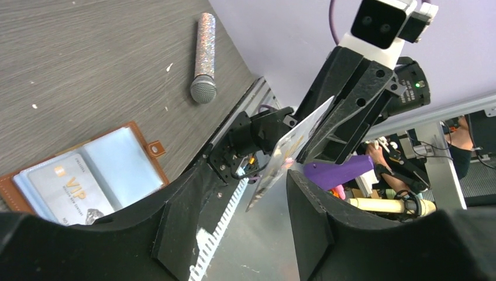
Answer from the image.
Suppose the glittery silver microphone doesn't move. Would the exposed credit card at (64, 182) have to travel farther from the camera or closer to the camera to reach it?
Farther.
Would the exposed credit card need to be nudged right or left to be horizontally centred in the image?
Right.
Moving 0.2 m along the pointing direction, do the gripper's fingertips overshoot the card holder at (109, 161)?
Yes.
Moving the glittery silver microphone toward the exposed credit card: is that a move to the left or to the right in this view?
Left.
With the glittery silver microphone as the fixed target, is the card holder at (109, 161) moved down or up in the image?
Up.
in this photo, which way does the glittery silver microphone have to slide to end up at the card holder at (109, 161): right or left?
Left.
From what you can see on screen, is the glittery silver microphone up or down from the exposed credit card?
Up.
